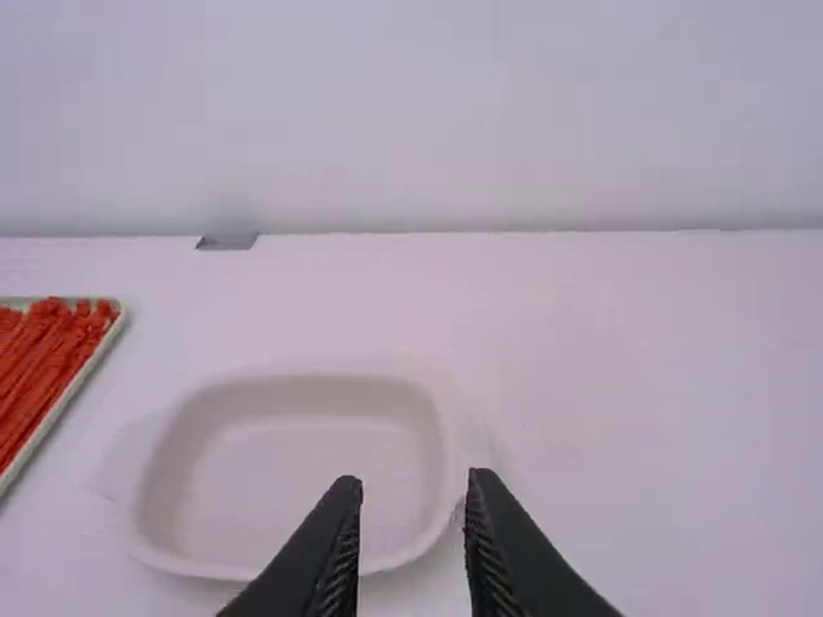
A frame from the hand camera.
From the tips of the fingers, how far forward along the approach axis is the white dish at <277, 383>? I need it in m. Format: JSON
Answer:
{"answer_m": 0.234}
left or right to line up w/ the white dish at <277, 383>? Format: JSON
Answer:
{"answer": "left"}
